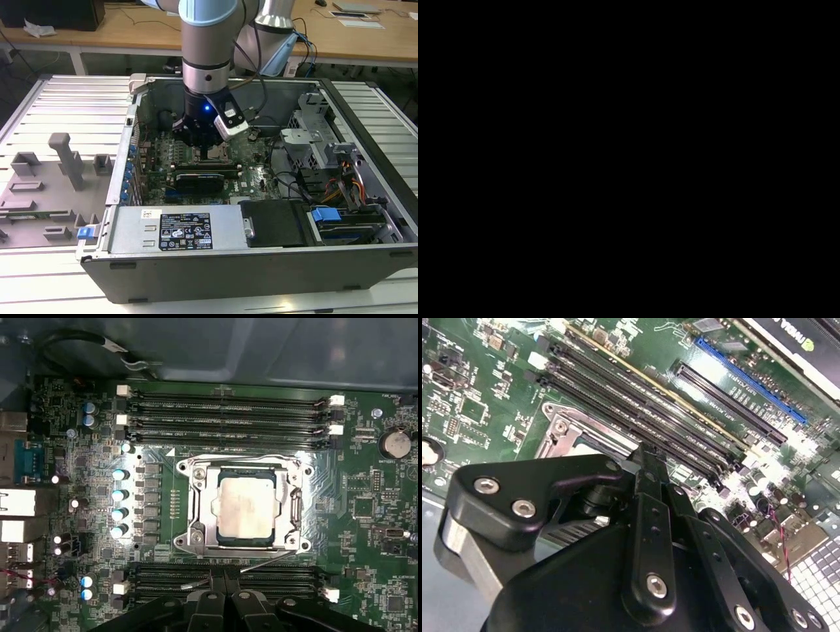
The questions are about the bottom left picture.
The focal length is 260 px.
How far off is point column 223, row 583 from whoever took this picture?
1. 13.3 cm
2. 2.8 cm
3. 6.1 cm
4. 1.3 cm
1.
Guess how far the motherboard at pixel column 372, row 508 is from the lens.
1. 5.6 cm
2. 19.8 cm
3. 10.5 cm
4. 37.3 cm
2.
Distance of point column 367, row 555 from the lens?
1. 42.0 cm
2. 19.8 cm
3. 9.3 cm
2.
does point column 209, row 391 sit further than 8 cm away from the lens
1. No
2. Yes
2.
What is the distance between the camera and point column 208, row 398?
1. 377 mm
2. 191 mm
2.
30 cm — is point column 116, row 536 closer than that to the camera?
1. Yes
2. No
1.
